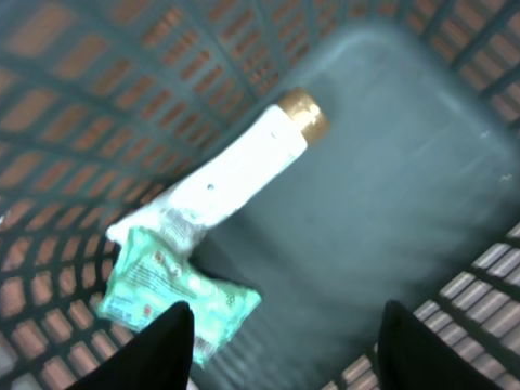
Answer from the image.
* **the white tube at (246, 168) left/right of gripper:** left
* **the white tube at (246, 168) forward distance from tips along the gripper's axis:** 19.9 cm
* **fingertips → the crumpled green packet at (176, 293):** 22.5 cm
